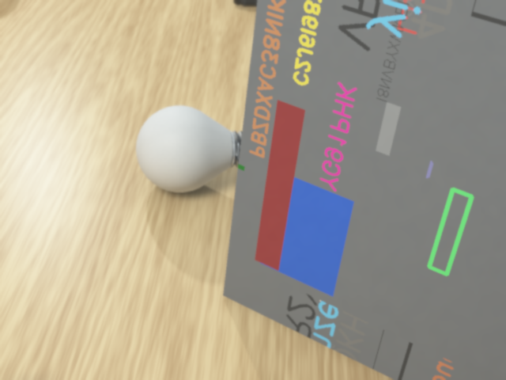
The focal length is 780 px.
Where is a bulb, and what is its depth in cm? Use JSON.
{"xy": [185, 149], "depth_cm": 27.0}
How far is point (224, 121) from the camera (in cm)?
33.8
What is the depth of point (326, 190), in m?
0.205
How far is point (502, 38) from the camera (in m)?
0.164
